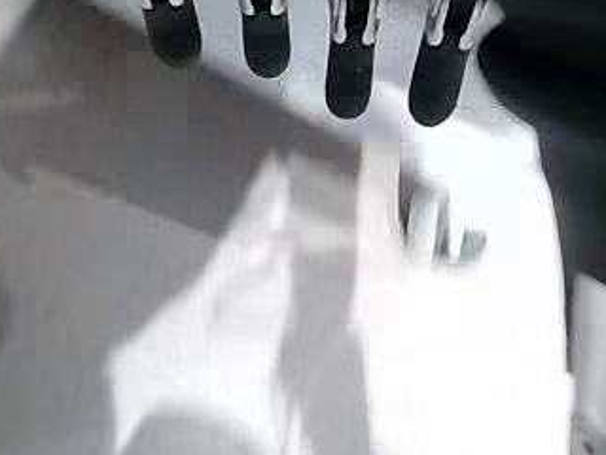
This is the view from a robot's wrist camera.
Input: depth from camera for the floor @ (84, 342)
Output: It's roughly 59.7 centimetres from the lens.
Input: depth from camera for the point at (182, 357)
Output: It's roughly 63.0 centimetres from the lens.
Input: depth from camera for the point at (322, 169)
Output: It's roughly 72.4 centimetres from the lens.
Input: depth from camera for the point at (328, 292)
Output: It's roughly 70.3 centimetres from the lens.
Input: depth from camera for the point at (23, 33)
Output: It's roughly 61.9 centimetres from the lens.
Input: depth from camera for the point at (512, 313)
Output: It's roughly 79.4 centimetres from the lens.
